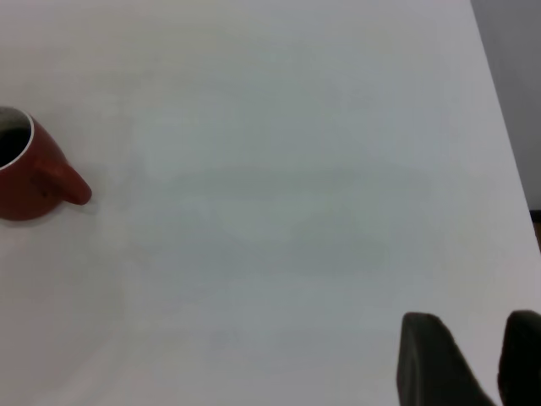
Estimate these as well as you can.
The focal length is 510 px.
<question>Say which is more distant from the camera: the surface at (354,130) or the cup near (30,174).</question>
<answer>surface at (354,130)</answer>
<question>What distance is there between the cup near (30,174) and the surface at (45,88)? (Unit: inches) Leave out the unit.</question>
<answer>7.2</answer>
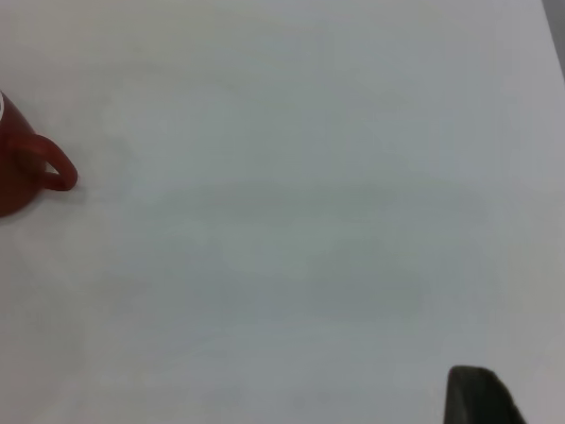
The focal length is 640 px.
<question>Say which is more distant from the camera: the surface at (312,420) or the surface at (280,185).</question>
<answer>surface at (280,185)</answer>
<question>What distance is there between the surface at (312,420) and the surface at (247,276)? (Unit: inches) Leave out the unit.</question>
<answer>4.8</answer>
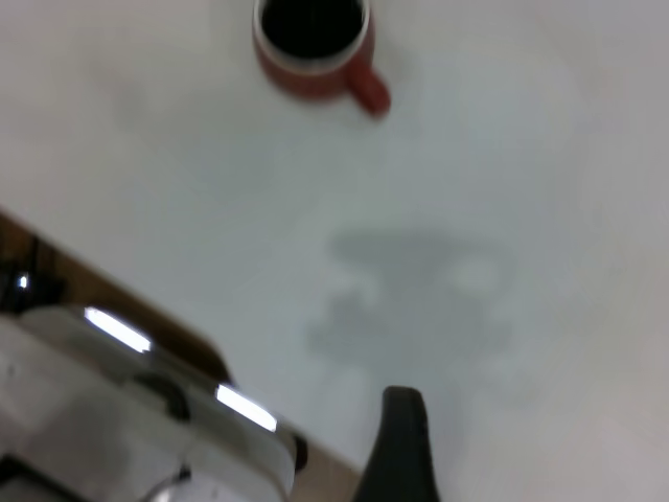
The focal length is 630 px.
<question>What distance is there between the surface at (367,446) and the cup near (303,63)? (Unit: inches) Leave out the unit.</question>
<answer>12.3</answer>
